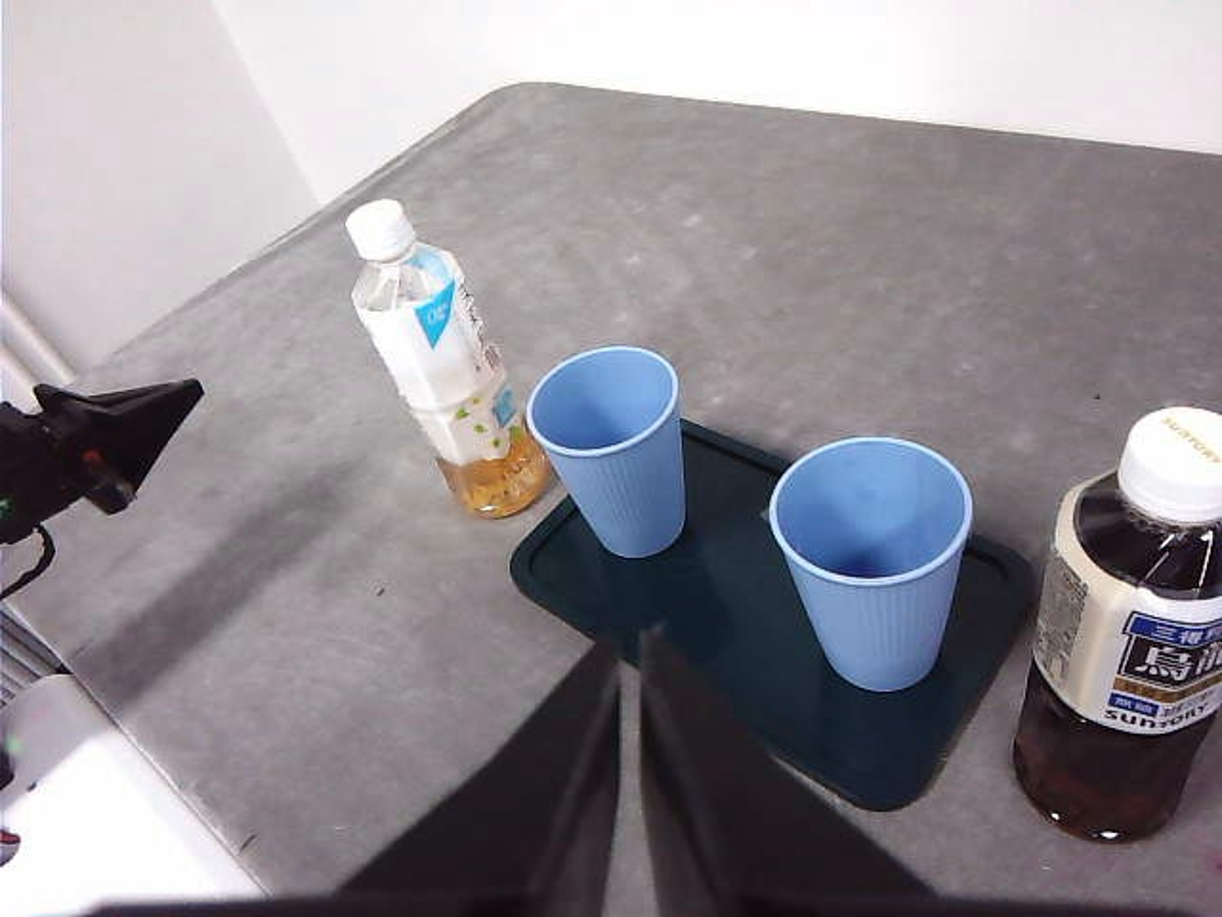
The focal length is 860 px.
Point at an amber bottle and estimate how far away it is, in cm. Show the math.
Position in the image: (445, 365)
Opposite edges: (365, 204), (519, 511)
Size in pixels = √((519 − 365)² + (511 − 204)²) = 343 px
Actual size ≈ 21.0 cm
Distance = focal length × actual size ÷ size in pixels = 860 × 21.0 ÷ 343 = 52.7 cm
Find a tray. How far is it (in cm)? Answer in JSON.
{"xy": [743, 612], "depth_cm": 47.0}
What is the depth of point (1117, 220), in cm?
62.5
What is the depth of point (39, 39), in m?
1.09
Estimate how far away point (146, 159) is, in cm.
124.7
